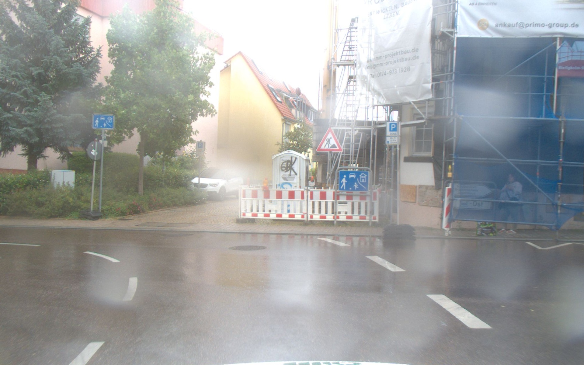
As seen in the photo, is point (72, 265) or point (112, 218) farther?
point (72, 265)

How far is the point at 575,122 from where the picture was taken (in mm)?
12625

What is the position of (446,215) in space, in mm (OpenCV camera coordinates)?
(3811, 866, 12547)

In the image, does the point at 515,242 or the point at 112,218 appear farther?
the point at 112,218

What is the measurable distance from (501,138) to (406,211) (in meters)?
3.47

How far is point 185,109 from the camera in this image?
18.1m

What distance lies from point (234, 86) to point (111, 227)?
2852 centimetres

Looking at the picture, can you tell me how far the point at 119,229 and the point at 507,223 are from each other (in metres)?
10.9

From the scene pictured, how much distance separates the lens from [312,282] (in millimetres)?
7213

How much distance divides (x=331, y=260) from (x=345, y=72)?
9882 mm

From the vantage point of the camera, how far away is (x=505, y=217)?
12512mm

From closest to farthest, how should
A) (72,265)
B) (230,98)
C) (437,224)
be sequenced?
(437,224) < (72,265) < (230,98)

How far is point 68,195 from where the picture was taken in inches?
646

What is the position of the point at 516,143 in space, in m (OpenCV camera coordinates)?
(6.27, -0.98, 14.00)

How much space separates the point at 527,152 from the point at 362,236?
214 inches

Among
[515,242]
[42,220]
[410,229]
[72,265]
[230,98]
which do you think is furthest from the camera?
[230,98]

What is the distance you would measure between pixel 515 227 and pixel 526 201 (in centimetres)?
117

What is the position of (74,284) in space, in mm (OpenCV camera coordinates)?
(-3199, 1442, 7087)

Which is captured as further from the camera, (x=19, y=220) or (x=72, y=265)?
(x=72, y=265)

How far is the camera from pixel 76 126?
19.8 meters

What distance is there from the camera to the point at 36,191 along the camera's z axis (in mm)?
16564

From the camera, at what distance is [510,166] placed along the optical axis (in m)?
12.3

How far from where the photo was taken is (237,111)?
41.6 metres
